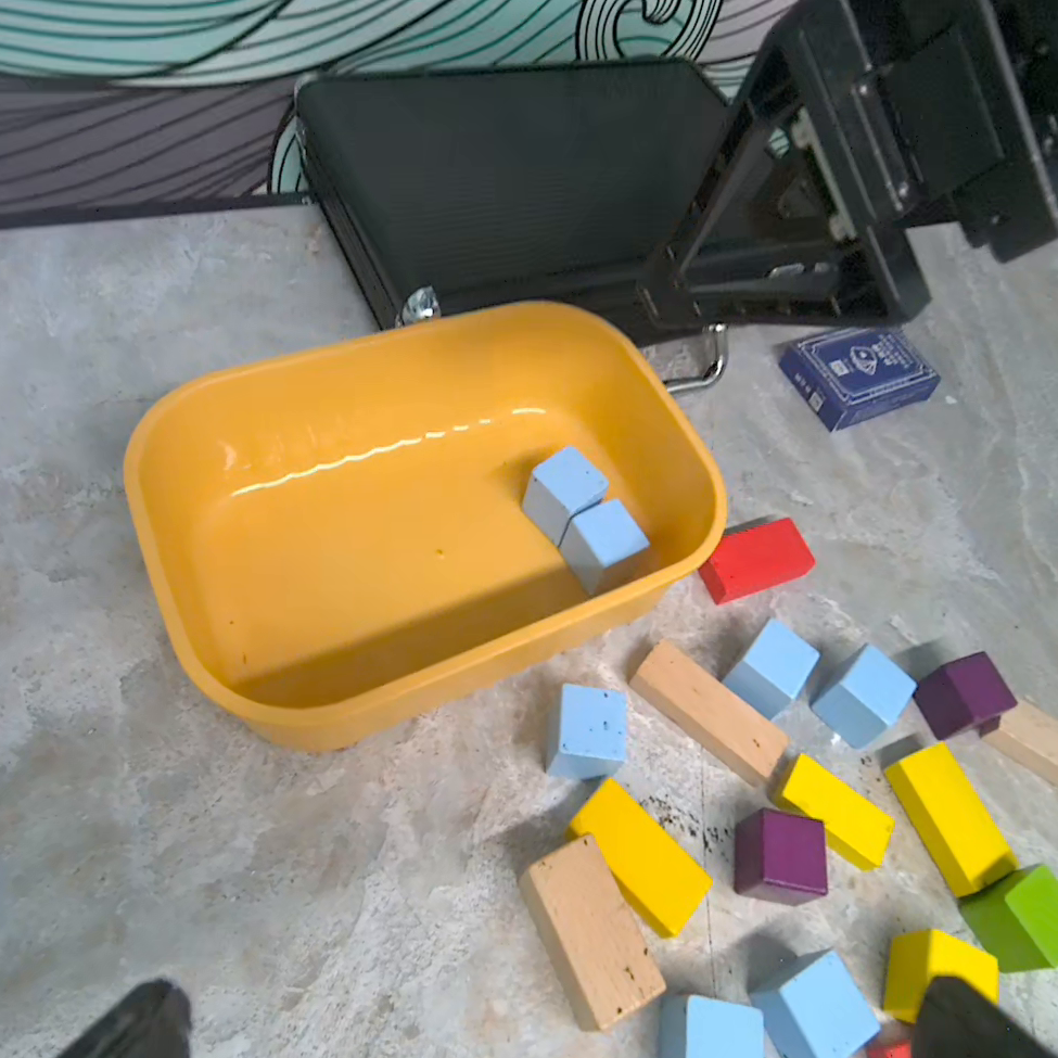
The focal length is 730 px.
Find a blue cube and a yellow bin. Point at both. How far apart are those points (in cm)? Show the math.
Blue cube: at (863, 699), depth: about 34.4 cm
Yellow bin: at (357, 577), depth: about 35.6 cm
Difference across the image: about 24.7 cm
Depth difference = 35.6 - 34.4 = 1.2 cm
Total distance = sqrt(difference across the image^2 + depth difference^2) = sqrt(24.7^2 + 1.2^2) = 24.7 cm
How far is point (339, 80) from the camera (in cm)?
44.5
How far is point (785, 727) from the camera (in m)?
0.365
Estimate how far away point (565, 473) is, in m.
0.372
